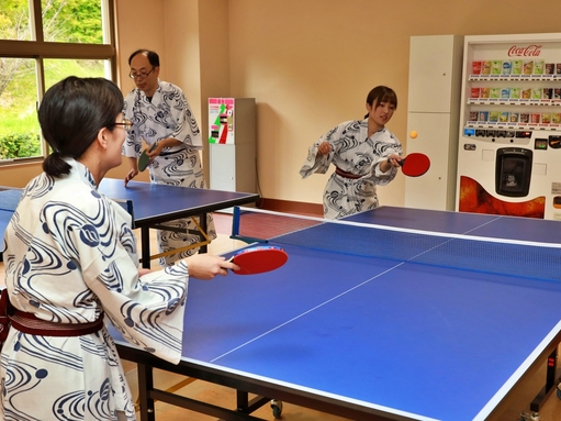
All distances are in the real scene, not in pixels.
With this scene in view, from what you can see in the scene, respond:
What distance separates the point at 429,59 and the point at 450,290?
4486mm

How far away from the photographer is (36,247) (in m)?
1.74

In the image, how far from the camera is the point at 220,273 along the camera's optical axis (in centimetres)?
197

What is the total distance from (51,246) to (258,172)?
7201mm

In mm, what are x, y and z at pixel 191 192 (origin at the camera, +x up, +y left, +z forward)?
(114, 577, 4637)

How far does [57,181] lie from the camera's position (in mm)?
1782

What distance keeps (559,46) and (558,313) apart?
14.5 feet

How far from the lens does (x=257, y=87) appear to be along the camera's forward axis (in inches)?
344

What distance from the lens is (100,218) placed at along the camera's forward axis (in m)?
1.73

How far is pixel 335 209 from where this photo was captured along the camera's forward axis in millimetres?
4663

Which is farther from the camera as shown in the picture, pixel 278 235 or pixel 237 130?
pixel 237 130

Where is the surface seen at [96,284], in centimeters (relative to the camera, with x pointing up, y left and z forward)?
(-18, 45, 174)

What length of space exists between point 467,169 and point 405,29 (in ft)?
5.81

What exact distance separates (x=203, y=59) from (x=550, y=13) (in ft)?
12.9

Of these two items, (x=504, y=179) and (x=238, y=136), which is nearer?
(x=504, y=179)

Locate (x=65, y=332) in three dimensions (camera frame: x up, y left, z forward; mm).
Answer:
(-309, 546, 1814)

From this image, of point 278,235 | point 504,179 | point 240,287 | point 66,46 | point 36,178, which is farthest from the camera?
point 66,46

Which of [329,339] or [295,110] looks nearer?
[329,339]

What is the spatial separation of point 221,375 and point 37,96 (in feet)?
21.1

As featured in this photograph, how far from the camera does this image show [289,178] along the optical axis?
865 cm

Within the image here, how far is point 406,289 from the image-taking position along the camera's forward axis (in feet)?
8.54

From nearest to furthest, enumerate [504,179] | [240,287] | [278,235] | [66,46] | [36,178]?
1. [36,178]
2. [240,287]
3. [278,235]
4. [504,179]
5. [66,46]

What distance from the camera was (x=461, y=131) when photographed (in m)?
6.60
